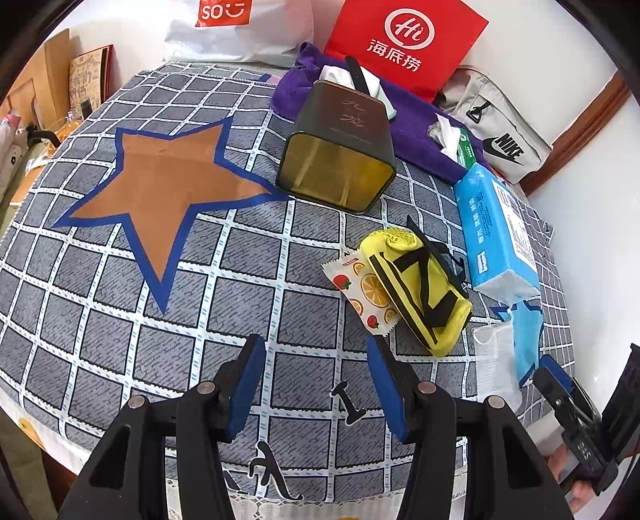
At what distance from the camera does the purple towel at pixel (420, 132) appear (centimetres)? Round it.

32 centimetres

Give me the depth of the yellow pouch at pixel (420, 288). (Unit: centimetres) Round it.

17 centimetres

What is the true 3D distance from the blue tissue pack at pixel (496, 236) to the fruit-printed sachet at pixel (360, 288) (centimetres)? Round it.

16 centimetres

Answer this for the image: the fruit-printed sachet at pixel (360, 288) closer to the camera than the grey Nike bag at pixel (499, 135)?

yep

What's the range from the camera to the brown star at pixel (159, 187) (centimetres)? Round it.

15 centimetres

